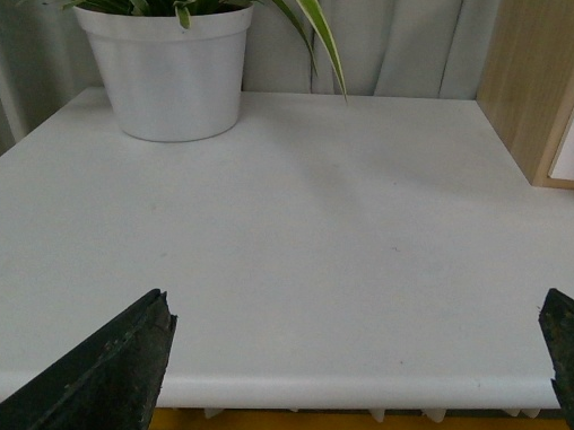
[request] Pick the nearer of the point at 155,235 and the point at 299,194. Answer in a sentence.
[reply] Pretty sure it's the point at 155,235.
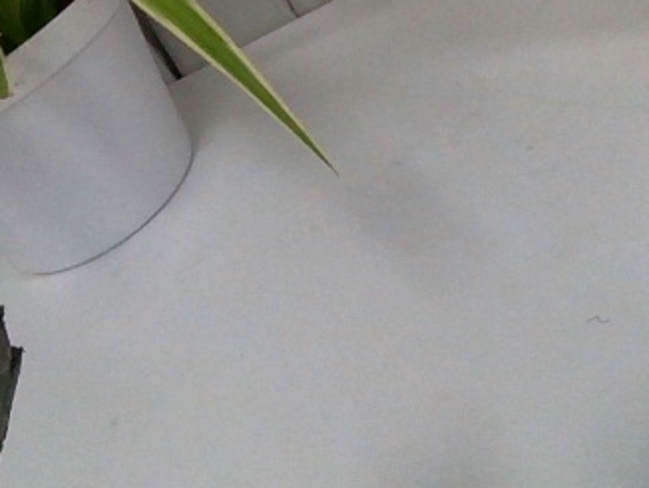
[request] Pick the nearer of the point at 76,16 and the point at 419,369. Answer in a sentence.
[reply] Pretty sure it's the point at 419,369.
